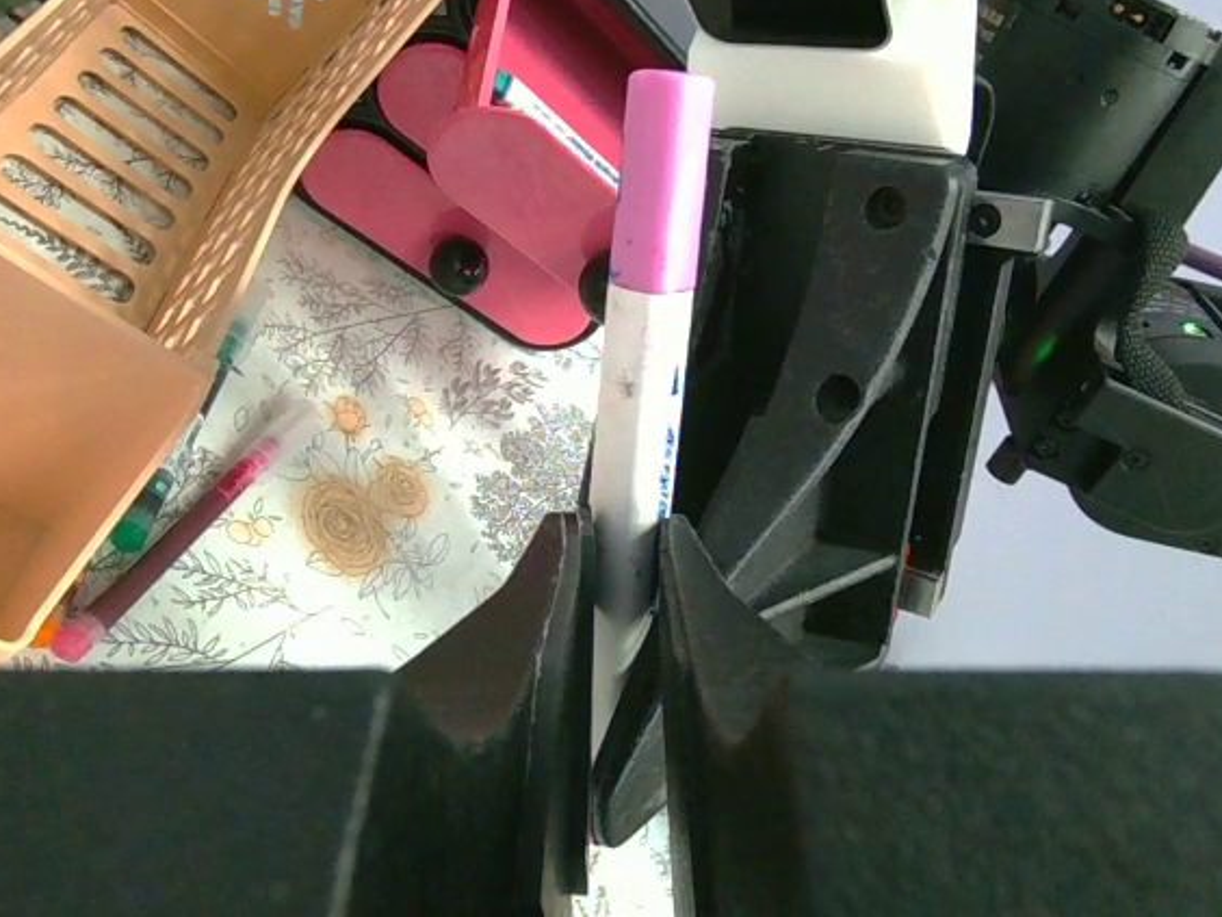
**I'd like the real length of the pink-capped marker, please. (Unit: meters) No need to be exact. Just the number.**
0.10

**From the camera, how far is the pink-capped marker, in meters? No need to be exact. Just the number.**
0.13

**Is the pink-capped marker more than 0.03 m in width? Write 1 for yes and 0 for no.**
0

